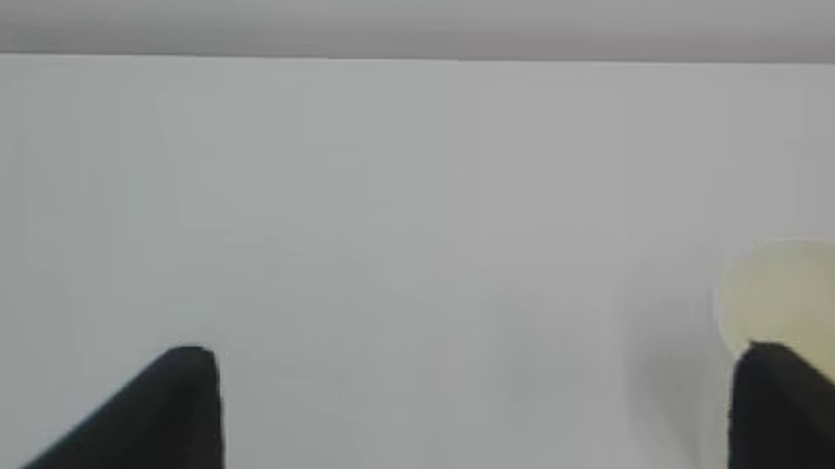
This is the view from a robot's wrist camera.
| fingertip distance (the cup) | 25.9 centimetres. |
